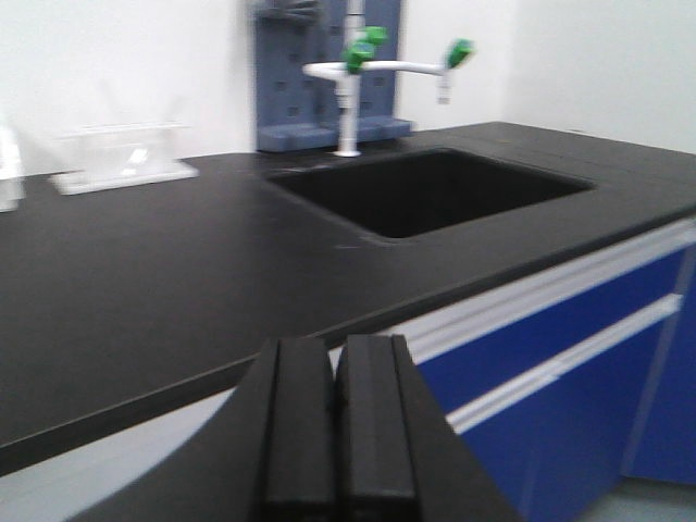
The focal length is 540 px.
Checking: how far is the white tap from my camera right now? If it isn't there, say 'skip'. About 37 inches.
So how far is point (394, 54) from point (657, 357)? About 34 inches.
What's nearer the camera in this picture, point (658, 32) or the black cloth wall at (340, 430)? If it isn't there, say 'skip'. skip
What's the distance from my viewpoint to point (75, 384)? About 16 inches.
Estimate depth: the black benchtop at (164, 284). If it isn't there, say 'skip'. About 22 inches.
